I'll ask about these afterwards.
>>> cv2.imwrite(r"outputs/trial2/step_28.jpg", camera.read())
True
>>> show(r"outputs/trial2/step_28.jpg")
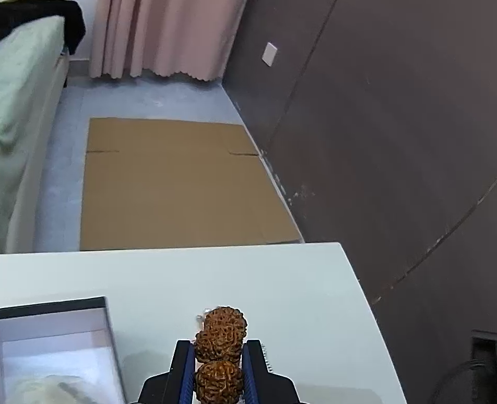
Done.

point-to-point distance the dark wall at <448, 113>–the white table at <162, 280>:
65.2 centimeters
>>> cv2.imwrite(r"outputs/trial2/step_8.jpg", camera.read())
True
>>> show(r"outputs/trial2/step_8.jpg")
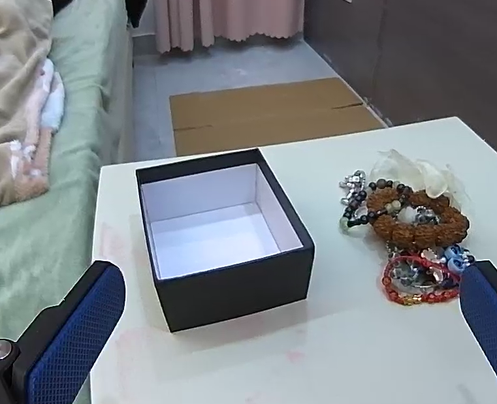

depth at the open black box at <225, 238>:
33.6 centimeters
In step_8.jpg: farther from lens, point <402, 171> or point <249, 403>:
Point <402, 171>
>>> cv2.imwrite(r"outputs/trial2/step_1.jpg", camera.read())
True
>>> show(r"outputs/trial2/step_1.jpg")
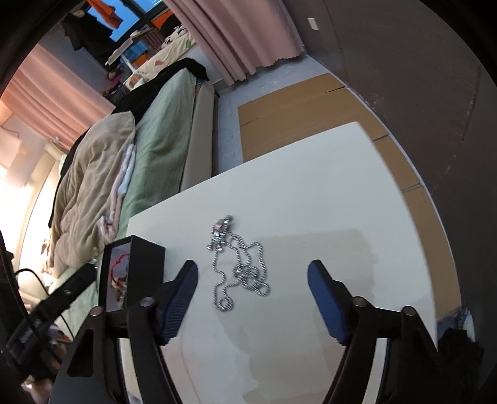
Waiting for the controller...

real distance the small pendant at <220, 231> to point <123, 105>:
115.0 centimeters
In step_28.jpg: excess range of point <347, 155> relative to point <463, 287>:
34.7 centimeters
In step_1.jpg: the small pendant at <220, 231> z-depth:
21.8 centimeters
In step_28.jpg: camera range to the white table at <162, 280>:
29.4 centimeters
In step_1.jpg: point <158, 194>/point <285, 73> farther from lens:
Point <285, 73>
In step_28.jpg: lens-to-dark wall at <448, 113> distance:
57.9 centimeters
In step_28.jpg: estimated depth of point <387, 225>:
74.0 centimeters
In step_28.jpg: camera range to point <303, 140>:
106.8 centimeters
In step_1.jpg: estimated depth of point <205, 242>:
23.0 centimeters
